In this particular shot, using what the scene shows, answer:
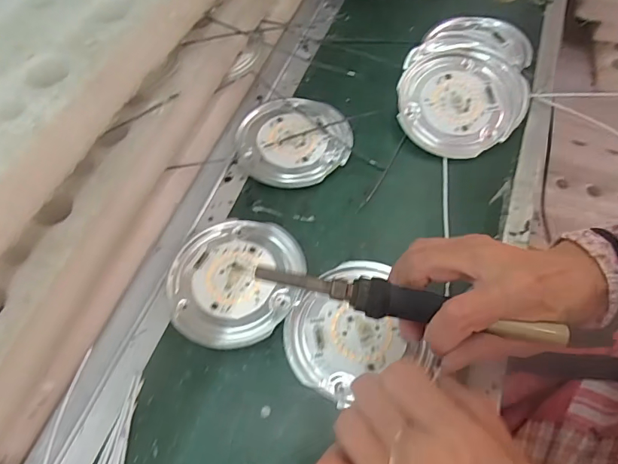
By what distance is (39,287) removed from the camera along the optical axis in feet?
0.832

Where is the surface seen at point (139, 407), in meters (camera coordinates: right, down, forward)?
(-0.115, 0.119, 0.299)

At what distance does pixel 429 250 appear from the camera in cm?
26.2

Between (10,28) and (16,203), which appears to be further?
(10,28)

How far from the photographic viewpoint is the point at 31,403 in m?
0.277

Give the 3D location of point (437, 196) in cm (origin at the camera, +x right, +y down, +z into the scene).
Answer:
(11.1, -3.1, 38.4)

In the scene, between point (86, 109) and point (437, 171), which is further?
point (437, 171)

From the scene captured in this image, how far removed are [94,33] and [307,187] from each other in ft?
0.632

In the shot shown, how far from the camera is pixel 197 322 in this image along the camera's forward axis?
12.65 inches

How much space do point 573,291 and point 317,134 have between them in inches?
9.76

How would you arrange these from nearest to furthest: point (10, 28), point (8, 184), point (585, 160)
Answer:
point (8, 184)
point (10, 28)
point (585, 160)

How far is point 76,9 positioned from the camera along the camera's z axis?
0.312m

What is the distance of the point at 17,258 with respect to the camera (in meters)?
0.273

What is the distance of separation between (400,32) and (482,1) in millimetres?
106

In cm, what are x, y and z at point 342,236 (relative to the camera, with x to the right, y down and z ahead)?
(2.8, 0.4, 36.3)

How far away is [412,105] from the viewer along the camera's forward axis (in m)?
0.410

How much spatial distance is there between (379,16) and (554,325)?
412mm

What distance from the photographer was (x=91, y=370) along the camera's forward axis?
1.018ft

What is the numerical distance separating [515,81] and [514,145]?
6.5 centimetres

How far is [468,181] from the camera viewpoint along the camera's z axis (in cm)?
39.0

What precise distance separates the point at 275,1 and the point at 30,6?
0.236 metres

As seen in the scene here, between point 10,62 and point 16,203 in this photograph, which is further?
point 10,62

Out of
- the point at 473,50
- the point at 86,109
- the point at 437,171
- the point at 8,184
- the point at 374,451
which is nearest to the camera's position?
the point at 374,451
